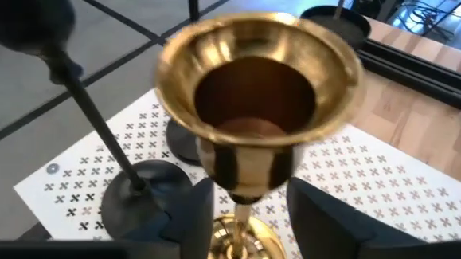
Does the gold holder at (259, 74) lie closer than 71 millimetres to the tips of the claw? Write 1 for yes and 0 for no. 1
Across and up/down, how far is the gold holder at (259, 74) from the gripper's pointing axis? right: 2 millimetres, up: 47 millimetres
